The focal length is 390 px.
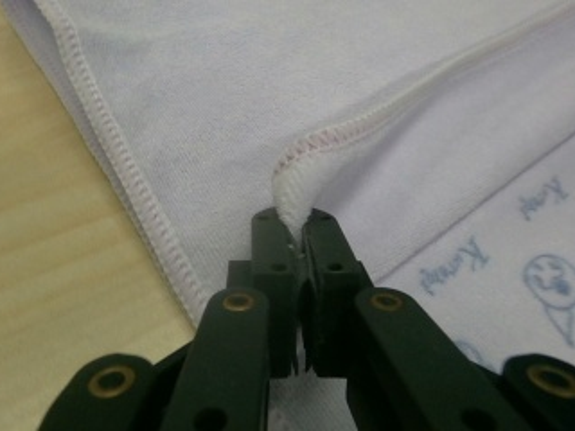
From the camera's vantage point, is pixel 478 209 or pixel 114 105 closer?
pixel 114 105

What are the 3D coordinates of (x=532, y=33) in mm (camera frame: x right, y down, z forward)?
(126, -94, 212)

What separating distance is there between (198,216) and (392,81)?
11.2 cm

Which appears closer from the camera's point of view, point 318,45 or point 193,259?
point 193,259

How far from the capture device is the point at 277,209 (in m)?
0.11

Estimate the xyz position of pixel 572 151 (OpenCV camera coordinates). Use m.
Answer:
(0.125, -0.028, 0.183)

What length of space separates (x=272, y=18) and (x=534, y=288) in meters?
0.14

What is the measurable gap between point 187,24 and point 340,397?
0.14 metres

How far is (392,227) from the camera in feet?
0.41

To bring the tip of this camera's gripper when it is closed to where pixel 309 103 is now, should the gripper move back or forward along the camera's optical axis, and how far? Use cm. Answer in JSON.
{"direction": "forward", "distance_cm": 3.5}

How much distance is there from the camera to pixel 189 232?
0.330 ft

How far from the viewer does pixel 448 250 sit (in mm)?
130

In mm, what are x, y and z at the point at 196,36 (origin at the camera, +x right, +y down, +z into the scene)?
(-35, -70, 149)

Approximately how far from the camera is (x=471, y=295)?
12.1 cm

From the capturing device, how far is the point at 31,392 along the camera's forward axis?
0.09 meters

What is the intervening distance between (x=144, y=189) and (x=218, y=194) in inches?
0.87

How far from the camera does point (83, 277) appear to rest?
0.10 meters

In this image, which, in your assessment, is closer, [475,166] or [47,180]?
[47,180]

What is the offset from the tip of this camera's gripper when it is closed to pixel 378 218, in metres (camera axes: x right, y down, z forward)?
(0.029, -0.007, 0.011)

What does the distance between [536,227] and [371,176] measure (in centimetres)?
6.7

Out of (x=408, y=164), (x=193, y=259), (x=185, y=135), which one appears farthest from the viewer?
(x=408, y=164)

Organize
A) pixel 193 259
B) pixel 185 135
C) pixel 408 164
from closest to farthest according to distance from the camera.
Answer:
pixel 193 259, pixel 185 135, pixel 408 164

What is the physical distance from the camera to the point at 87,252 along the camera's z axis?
10.5 centimetres

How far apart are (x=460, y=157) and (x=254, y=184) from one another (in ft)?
0.29

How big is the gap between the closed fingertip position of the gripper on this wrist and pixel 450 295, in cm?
5.0

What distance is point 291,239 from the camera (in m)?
0.10

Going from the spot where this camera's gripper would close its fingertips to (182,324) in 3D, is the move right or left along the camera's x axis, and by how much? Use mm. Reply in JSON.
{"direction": "left", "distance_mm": 26}
